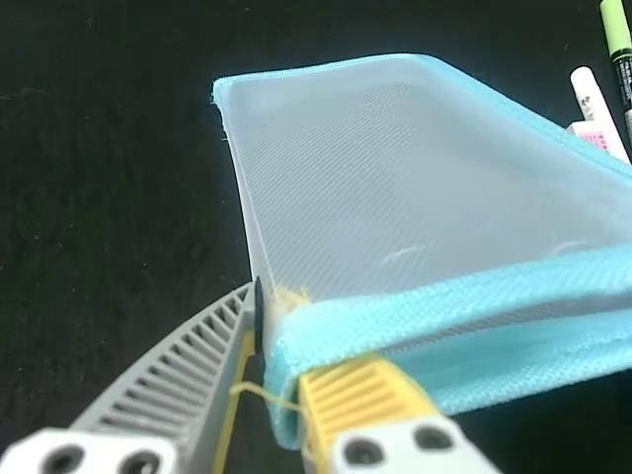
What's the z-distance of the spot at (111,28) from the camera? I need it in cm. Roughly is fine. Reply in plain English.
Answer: The spot at (111,28) is at a depth of 30 centimetres.
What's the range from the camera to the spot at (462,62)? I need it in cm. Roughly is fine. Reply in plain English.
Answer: The spot at (462,62) is at a depth of 29 centimetres.
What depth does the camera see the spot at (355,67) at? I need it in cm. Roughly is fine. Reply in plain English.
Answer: The spot at (355,67) is at a depth of 28 centimetres.
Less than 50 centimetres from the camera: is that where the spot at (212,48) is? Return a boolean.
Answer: true
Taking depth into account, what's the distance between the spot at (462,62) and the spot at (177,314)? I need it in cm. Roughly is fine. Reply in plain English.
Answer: The direct distance between the spot at (462,62) and the spot at (177,314) works out to 23 centimetres.
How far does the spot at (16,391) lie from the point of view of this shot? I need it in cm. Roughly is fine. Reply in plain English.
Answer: The spot at (16,391) is at a depth of 23 centimetres.
